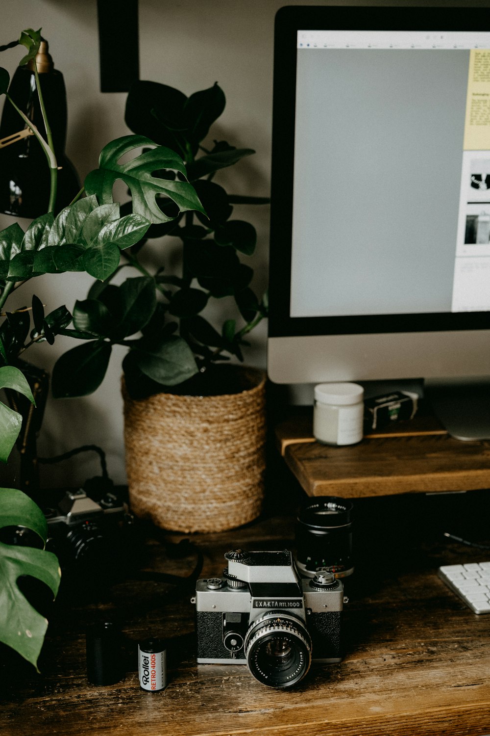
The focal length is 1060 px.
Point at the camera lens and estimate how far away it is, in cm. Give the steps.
Position in the image: (325, 537)
Edge pixels: (324, 567), (326, 496)
Size in the image = √((326 - 324)² + (567 - 496)²) = 71 px
Real size ≈ 7.9 cm
Depth = focal length × real size / size in the image = 1060 × 7.9 / 71 = 117.9 cm
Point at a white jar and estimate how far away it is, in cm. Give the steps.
Position in the image: (338, 413)
Edge pixels: (337, 444), (339, 383)
Size in the image = √((339 - 337)² + (444 - 383)²) = 61 px
Real size ≈ 7.3 cm
Depth = focal length × real size / size in the image = 1060 × 7.3 / 61 = 126.9 cm
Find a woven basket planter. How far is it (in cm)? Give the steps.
Position in the image: (198, 456)
Edge pixels: (148, 517), (262, 372)
Size in the image = √((262 - 148)² + (517 - 372)²) = 184 px
Real size ≈ 22.7 cm
Depth = focal length × real size / size in the image = 1060 × 22.7 / 184 = 130.8 cm
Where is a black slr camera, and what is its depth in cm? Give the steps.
Position in the image: (268, 617)
Edge pixels: (196, 606), (340, 628)
Size in the image = √((340 - 196)² + (628 - 606)²) = 146 px
Real size ≈ 14.8 cm
Depth = focal length × real size / size in the image = 1060 × 14.8 / 146 = 107.5 cm
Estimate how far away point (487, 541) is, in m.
1.301
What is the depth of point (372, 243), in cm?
125.3
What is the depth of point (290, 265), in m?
1.235
